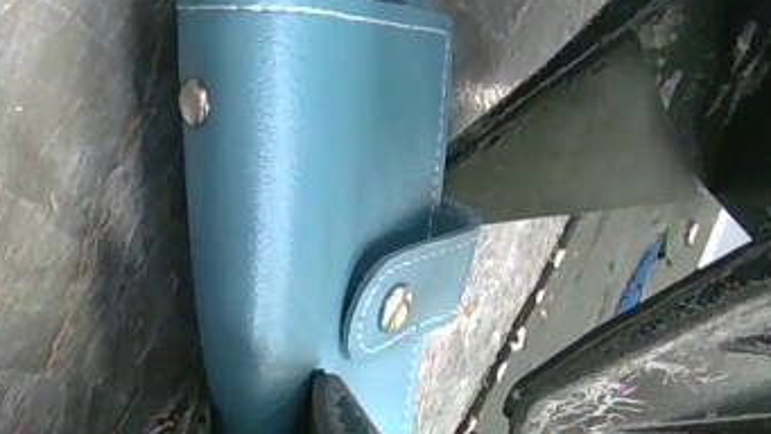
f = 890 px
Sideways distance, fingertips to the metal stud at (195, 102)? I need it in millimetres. left 8 millimeters
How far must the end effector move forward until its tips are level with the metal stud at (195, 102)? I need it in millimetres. about 14 millimeters
